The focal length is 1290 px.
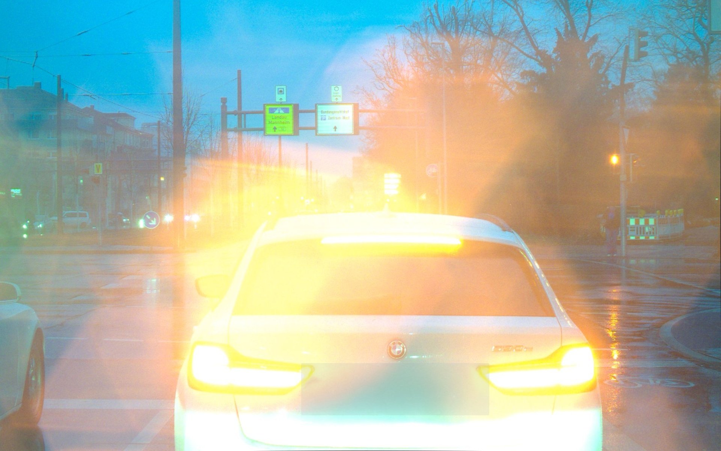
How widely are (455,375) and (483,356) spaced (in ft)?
0.43

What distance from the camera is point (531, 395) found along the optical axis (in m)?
4.90

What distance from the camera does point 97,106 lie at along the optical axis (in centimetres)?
4867

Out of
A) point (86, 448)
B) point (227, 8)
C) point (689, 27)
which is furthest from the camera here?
point (227, 8)

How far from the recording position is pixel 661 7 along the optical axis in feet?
54.1

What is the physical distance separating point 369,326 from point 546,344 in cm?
68

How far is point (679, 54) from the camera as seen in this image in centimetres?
1654

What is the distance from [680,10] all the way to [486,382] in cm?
1259

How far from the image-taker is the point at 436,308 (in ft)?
16.0

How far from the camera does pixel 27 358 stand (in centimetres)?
821

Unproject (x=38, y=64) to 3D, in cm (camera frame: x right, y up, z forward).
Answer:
(-1189, 580, 4790)

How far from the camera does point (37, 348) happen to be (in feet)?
27.7

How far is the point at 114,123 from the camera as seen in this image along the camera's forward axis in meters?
48.7

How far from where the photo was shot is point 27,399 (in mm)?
8206

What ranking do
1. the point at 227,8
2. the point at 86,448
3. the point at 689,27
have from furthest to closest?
the point at 227,8 > the point at 689,27 > the point at 86,448

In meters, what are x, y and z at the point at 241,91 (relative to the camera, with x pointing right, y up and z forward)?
(-6.27, 6.92, 68.99)

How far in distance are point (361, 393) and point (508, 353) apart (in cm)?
58

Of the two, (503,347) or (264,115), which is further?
(264,115)

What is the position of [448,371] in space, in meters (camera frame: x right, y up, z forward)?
(0.34, -0.57, 4.86)

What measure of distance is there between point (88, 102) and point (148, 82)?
499cm

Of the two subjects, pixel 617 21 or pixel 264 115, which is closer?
pixel 617 21

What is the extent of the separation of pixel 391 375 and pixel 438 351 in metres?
0.20
